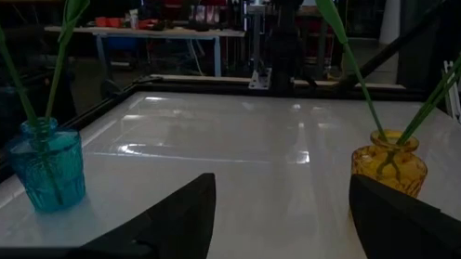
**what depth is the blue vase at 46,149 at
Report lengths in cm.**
31.1 cm

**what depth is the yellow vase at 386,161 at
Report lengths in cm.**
28.7 cm

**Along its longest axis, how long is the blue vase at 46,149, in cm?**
10.0 cm

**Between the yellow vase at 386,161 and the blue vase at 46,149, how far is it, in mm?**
345 mm

